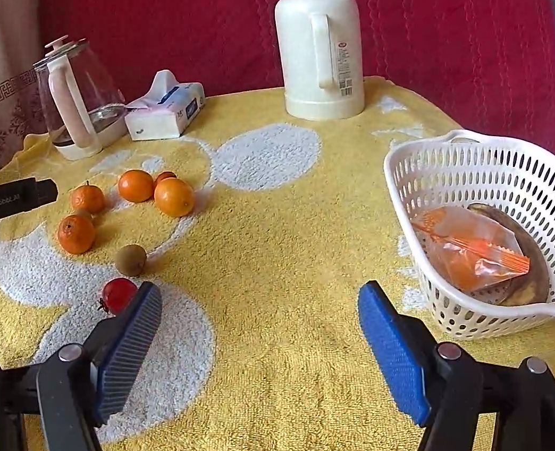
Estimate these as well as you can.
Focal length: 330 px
Which lies at the greater depth: the spot at column 61, row 367 or the spot at column 461, row 215?
the spot at column 461, row 215
Give me the depth of the spot at column 492, row 362. (Unit: cm) A rough figure will do.
16 centimeters
Can you tell how much farther the camera is from the spot at column 346, row 240 than from the spot at column 331, row 425, in cm? A rough figure will do.
11 centimeters
Which is nearer to us in this shot, the spot at column 425, row 315 or the spot at column 131, row 29?
the spot at column 425, row 315
